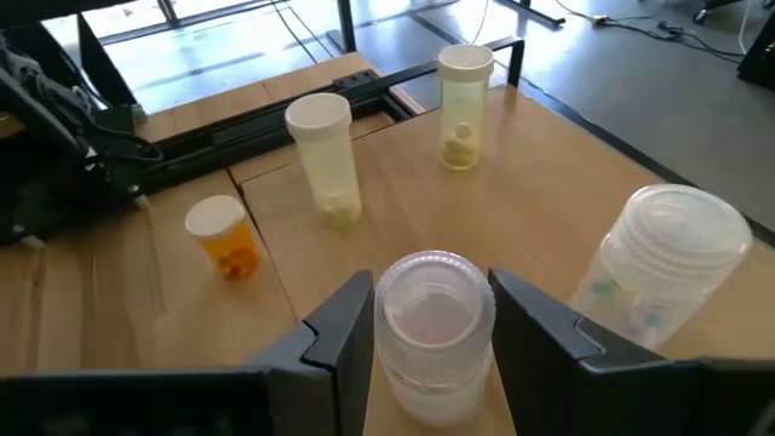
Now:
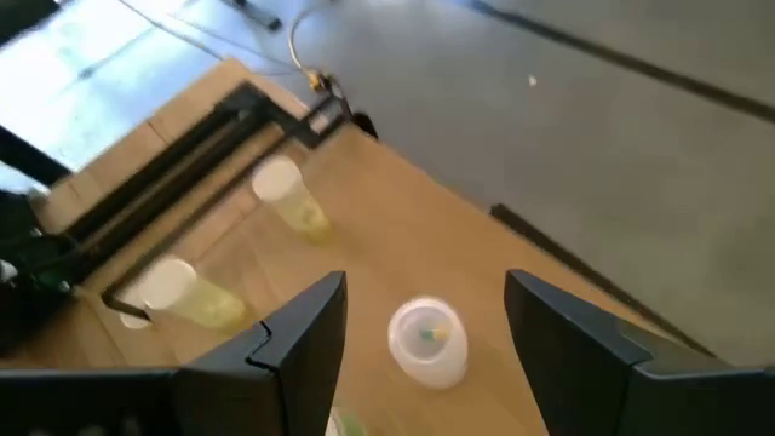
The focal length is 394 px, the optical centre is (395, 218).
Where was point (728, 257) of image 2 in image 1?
out of view
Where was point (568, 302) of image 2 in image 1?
on the gripper
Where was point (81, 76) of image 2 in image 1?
[190, 73]
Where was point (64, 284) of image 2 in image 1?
[134, 186]
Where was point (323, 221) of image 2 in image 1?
[477, 147]
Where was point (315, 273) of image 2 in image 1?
[454, 197]
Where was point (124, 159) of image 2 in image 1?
[229, 104]
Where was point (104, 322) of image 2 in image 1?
[155, 236]
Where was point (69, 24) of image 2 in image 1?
[201, 31]
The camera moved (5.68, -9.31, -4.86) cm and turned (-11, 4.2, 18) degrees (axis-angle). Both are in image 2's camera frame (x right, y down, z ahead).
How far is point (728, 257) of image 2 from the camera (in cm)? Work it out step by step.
Match in image 1: out of view, so can't triangulate
Depth ≈ 114.6 cm
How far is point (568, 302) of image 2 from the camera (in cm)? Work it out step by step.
Match in image 1: it moves with the camera, so can't triangulate
Depth ≈ 8.3 cm
